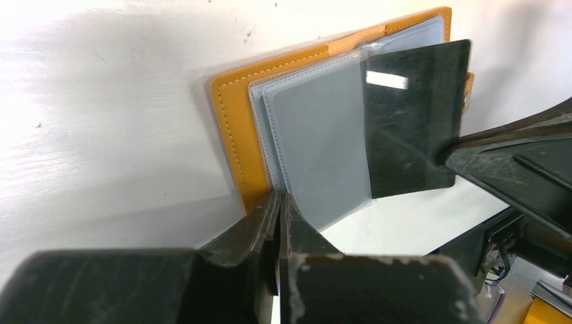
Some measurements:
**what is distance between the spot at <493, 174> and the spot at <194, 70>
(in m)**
Estimated: 0.163 meters.

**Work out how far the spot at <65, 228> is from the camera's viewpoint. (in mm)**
Roughly 107 millimeters.

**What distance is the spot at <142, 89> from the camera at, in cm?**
I'd estimate 10.5 centimeters.

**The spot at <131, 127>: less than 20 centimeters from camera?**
yes

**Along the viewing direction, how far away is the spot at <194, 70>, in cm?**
The camera is 11.2 centimeters from the spot at <194, 70>.

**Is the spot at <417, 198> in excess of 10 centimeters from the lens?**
yes

